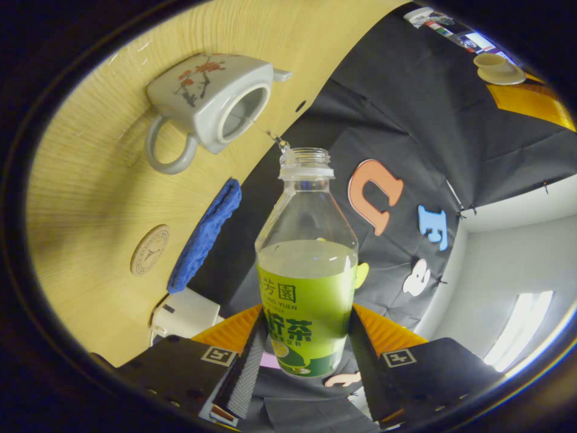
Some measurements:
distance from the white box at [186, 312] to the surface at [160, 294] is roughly 9.0 centimetres
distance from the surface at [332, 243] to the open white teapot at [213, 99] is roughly 9.9 centimetres
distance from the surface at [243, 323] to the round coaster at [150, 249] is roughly 25.9 centimetres
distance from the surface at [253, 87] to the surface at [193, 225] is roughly 43.8 centimetres
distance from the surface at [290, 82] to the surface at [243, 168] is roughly 32.4 centimetres
